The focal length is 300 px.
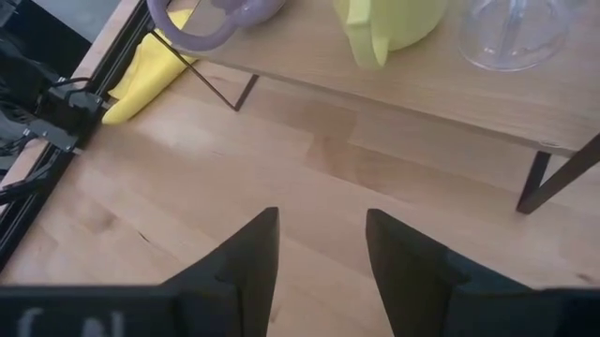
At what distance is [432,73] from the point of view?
22.5cm

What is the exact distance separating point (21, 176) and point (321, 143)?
66.9 centimetres

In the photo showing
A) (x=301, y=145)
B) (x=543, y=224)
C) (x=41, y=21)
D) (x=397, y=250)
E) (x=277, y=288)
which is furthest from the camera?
(x=41, y=21)

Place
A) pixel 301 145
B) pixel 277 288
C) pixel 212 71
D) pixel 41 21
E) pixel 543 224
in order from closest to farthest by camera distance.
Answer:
1. pixel 543 224
2. pixel 277 288
3. pixel 301 145
4. pixel 212 71
5. pixel 41 21

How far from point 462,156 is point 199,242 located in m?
0.36

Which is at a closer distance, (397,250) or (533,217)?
(397,250)

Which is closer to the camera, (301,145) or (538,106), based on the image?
(538,106)

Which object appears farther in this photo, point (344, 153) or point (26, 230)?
point (26, 230)

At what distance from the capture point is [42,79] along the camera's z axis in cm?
53.0

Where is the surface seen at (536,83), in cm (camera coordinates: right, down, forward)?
(15.4, -5.6, 19.6)

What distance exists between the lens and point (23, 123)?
55.0 cm

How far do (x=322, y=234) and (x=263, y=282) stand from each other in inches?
11.75

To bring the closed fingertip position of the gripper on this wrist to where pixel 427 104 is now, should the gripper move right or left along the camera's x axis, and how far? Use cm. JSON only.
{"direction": "right", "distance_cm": 8.0}

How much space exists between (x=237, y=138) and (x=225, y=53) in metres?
0.17

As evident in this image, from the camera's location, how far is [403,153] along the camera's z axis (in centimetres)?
36.5

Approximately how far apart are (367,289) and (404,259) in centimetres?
27.9

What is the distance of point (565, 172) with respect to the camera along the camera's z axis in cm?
19.7

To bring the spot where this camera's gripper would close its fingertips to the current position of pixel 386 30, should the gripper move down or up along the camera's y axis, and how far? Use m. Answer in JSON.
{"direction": "up", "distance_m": 0.115}

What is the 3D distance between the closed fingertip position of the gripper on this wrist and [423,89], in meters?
0.16

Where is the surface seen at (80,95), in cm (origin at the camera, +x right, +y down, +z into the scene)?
(-44.7, -15.0, 60.6)

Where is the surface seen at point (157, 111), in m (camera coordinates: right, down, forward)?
(-0.266, -0.106, 0.559)

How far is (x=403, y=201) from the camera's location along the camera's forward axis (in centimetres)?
34.5

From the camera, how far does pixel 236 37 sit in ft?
1.03

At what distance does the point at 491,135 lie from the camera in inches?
7.98

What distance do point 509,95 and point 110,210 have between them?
1.881 ft

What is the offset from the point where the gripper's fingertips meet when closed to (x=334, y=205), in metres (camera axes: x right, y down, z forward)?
(0.030, 0.026, 0.264)

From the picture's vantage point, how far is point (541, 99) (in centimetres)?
19.1
